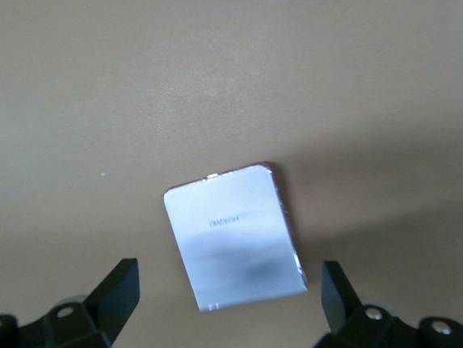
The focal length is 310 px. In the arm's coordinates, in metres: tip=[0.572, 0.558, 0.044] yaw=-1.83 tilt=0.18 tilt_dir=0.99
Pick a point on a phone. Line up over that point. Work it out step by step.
Phone: at (234, 235)
Where the gripper would land: (245, 247)
Gap right in the image ≈ -0.007 m
Gap up in the image ≈ 0.007 m
Image right, in the arm's axes = (cos(yaw), sin(yaw)) = (cos(-1.83), sin(-1.83)) = (-0.256, -0.967)
Image up, in the arm's axes = (-sin(yaw), cos(yaw)) = (0.967, -0.256)
Move = gap right × image right + gap up × image up = -0.007 × (-0.256, -0.967) + 0.007 × (0.967, -0.256) = (0.009, 0.005) m
New position = tip + move = (0.572, 0.558) + (0.009, 0.005) = (0.581, 0.563) m
Length of the move = √(0.009² + 0.005²) = 0.010 m
Lined up already (within 0.02 m)? 0.010 < 0.02, so yes
